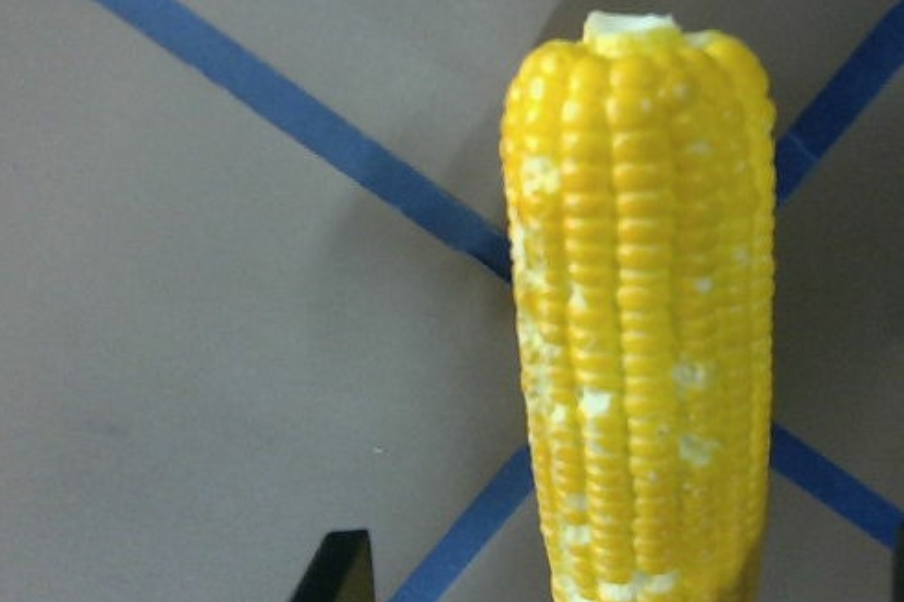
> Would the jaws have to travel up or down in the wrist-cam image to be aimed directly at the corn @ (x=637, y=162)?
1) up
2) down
1) up
